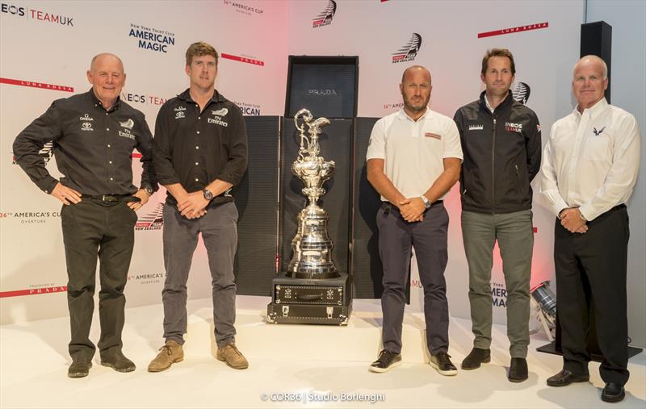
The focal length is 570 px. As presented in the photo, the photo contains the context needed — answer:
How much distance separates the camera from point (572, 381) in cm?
325

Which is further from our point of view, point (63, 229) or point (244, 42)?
point (244, 42)

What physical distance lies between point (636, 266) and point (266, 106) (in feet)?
13.3

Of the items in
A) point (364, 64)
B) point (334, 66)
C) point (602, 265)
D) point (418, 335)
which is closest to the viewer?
point (602, 265)

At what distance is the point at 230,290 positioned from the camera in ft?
11.4

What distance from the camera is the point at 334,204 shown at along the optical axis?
4281 millimetres

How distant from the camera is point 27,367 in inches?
137

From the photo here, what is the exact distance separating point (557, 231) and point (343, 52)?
3515 millimetres

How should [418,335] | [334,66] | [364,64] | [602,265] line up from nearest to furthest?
1. [602,265]
2. [418,335]
3. [334,66]
4. [364,64]

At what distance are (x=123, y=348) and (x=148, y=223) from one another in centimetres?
184

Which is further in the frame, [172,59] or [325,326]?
[172,59]

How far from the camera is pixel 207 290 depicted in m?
5.95

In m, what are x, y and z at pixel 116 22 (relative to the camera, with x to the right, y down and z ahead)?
(-1.89, -1.68, 5.20)

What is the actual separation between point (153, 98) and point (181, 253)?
8.71 feet

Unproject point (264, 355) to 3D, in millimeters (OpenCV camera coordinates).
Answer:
(-383, 987, 3705)

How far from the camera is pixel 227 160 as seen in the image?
350 cm

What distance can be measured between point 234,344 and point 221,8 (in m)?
3.91

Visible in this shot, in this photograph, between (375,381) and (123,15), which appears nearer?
(375,381)

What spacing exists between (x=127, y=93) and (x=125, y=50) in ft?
1.29

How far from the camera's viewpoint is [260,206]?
168 inches

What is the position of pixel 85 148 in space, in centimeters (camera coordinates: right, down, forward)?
(-135, -32, 322)

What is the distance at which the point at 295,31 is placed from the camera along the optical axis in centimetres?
650

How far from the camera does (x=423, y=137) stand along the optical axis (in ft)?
11.2
